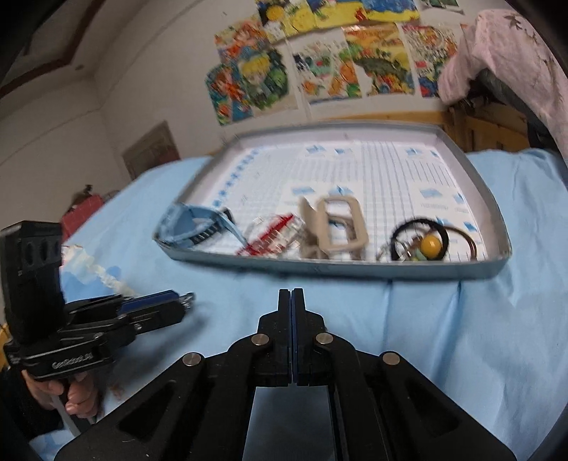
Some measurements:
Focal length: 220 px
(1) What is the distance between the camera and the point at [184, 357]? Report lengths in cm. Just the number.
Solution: 7
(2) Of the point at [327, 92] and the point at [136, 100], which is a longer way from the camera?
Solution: point at [136, 100]
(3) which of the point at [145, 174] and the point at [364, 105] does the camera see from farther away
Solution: point at [364, 105]
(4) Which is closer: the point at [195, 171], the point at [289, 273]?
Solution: point at [289, 273]
